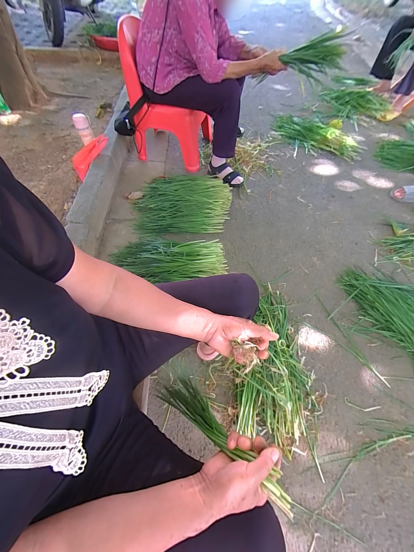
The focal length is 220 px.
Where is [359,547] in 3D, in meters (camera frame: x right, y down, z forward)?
(0.387, 0.692, 0.555)

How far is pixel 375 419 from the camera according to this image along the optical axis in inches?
27.51

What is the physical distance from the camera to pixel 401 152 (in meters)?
1.39

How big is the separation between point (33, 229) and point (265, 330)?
13.62 inches

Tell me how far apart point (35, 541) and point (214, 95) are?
1268mm

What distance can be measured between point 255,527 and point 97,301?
0.40 meters

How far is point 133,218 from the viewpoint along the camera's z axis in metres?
1.10

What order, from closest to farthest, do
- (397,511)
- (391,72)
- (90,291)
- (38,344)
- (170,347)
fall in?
(38,344) → (90,291) → (170,347) → (397,511) → (391,72)

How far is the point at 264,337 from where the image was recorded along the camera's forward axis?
0.37 m

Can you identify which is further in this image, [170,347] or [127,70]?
[127,70]

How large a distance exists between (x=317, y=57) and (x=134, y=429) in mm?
1263

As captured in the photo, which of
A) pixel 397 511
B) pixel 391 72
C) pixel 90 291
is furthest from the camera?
pixel 391 72

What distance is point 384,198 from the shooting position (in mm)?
1227

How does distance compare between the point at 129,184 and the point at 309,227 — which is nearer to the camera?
the point at 309,227

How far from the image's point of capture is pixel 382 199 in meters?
1.23

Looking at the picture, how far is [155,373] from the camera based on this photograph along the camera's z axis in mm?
745

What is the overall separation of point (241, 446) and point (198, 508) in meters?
0.09

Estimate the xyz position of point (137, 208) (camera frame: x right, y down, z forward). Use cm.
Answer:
(-35.9, -34.9, 113.2)

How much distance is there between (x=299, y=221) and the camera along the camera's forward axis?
1.11 metres

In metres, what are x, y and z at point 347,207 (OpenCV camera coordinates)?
(0.762, -0.371, 1.188)

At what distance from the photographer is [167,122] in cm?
111.8

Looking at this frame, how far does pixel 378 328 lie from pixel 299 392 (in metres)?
0.42

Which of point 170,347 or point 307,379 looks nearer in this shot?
point 170,347
